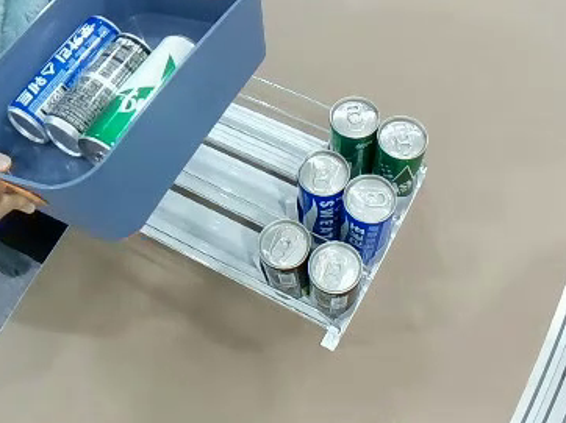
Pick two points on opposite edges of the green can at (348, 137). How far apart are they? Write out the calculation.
Actual size ≈ 4.5 cm
Opposite edges: (332, 137), (376, 137)
Apparent size = 376 - 332 = 44 px
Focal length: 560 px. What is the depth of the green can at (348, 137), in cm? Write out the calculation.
Depth = focal length × actual size / apparent size = 560 × 4.5 / 44 = 57.3 cm
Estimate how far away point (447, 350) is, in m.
0.602
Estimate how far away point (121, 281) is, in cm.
68.5
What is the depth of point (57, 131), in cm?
48.8
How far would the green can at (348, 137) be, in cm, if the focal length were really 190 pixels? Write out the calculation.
Depth = focal length × actual size / apparent size = 190 × 4.5 / 44 = 19.4 cm
